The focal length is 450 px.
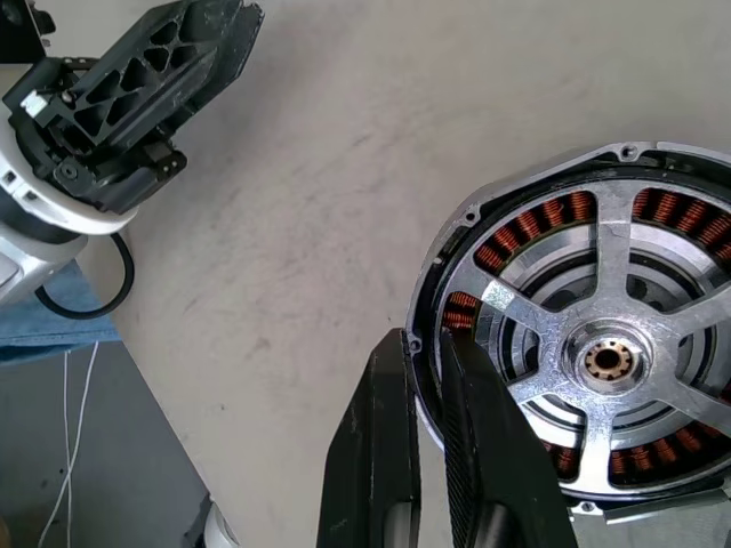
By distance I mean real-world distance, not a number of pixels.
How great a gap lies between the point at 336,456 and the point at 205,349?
0.18 m

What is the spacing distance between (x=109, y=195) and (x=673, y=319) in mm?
170

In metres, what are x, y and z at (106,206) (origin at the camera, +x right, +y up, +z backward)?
(-0.092, 0.024, -0.163)

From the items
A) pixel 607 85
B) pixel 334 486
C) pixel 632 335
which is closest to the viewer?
pixel 334 486

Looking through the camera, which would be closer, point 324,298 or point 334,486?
point 334,486

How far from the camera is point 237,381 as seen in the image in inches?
8.54

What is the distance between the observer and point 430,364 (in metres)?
0.10

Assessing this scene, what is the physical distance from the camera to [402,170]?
17.7cm

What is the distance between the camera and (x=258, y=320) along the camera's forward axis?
0.690 feet

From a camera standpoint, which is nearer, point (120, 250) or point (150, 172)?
point (150, 172)

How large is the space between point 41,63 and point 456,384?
0.543 ft

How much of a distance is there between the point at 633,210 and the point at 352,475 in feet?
0.25

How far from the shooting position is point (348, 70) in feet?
0.62

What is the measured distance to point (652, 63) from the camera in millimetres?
136

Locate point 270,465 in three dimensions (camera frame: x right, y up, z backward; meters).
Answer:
(-0.041, -0.088, -0.206)

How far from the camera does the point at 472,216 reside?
0.10m

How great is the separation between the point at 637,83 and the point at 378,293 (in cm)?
11.0

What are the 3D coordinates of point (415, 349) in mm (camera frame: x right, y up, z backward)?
(13, -18, -105)

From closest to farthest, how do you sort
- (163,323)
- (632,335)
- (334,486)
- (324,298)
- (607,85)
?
1. (334,486)
2. (632,335)
3. (607,85)
4. (324,298)
5. (163,323)

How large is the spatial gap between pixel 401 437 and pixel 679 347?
67 mm

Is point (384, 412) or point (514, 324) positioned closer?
point (384, 412)

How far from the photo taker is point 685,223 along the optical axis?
0.09 m

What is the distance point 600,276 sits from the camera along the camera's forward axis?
0.09 m
